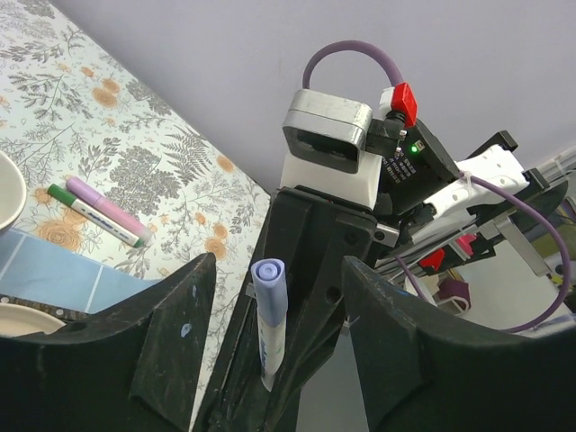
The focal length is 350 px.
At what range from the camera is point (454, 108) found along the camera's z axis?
0.64m

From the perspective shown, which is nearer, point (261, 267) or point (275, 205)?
point (261, 267)

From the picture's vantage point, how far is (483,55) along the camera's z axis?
577 mm

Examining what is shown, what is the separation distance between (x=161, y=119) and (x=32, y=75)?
0.20 meters

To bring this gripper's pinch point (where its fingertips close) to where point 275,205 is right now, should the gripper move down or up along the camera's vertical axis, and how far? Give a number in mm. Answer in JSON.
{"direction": "up", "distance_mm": 26}

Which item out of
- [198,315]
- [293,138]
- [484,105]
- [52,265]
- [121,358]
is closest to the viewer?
[121,358]

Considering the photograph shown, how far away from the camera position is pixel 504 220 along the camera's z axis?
2.366ft

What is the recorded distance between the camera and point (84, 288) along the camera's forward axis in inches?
14.78

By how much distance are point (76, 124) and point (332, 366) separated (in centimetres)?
54.5

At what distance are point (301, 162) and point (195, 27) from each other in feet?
1.80

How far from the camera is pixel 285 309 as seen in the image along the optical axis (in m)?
0.14

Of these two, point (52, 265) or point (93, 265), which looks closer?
point (52, 265)

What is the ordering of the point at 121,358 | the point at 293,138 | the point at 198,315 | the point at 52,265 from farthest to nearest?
the point at 52,265 → the point at 293,138 → the point at 198,315 → the point at 121,358

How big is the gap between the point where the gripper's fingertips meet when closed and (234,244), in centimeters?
44.7

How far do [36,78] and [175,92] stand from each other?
0.26m

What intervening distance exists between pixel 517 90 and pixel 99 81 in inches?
27.83

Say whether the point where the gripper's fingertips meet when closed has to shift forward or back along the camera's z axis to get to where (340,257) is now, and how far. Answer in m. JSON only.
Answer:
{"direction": "forward", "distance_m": 0.045}

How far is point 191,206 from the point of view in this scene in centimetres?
56.5

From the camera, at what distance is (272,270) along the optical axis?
129 millimetres

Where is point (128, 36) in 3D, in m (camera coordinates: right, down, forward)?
(-0.287, -0.344, 0.657)

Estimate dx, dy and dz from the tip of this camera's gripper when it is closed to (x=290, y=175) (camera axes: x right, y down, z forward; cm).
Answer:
(0.7, -4.5, 6.8)

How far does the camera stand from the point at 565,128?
619 mm

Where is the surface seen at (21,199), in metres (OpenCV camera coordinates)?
(-0.225, -0.017, 0.302)

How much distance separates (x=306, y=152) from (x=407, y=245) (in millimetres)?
189

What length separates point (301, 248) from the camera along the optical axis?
209 millimetres

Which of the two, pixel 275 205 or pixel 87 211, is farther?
pixel 87 211

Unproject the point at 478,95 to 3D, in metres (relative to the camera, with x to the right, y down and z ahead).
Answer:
(0.348, -0.217, 0.616)
